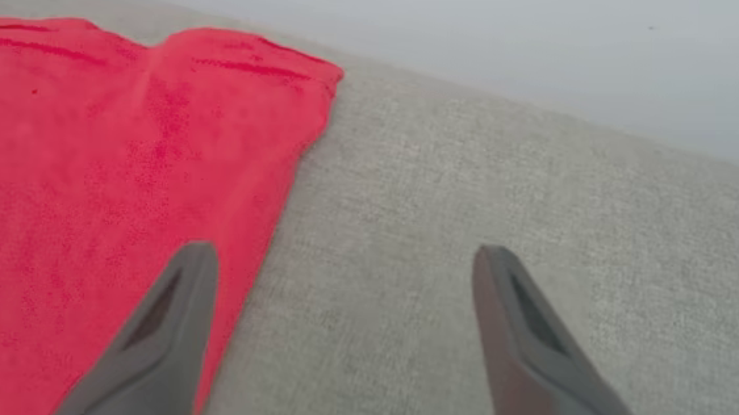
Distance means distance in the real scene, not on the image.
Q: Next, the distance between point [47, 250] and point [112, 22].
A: Approximately 123 mm
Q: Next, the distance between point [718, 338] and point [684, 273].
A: Approximately 25 mm
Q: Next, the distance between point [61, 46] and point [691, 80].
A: Approximately 384 mm
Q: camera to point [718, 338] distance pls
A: Approximately 243 mm
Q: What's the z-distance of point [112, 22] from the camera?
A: Approximately 294 mm
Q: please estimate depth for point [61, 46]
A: Approximately 277 mm
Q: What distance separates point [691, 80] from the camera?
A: Approximately 437 mm
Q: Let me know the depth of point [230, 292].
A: Approximately 221 mm
